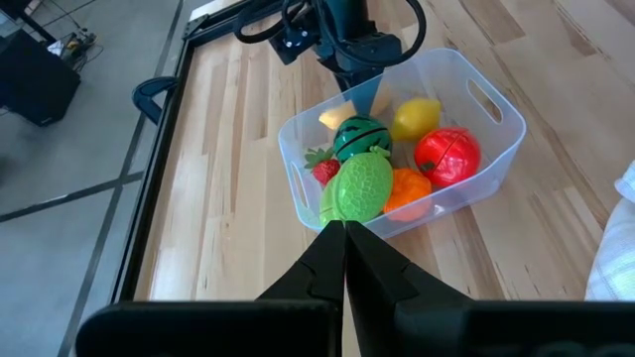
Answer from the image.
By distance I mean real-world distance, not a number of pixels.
1. What's the spatial distance between the point at column 255, row 171 and the point at column 495, row 224? Say it as you would aloud.
Thirty centimetres.
2. For the log: distance between the point at column 401, row 87 and the point at column 175, row 251? Say it as you would aloud.
Thirty-five centimetres.
3. how far is the point at column 246, row 131 from the point at column 133, row 165 in real life
Say it as you would aloud.
Two hundred seven centimetres.
4. distance from camera to the point at column 255, row 171? Say it as you would aloud.
Forty-four centimetres.
5. which of the point at column 246, row 131 and the point at column 401, row 87 does the camera see from farther away
The point at column 246, row 131.
6. How much extra distance from the camera does the point at column 100, row 93 have compared with the point at column 495, row 224? Say it as you would aloud.
Two hundred sixty-six centimetres.
7. What depth does the camera see the point at column 133, row 165 at? Say it as you would aloud.
Two hundred twenty centimetres.
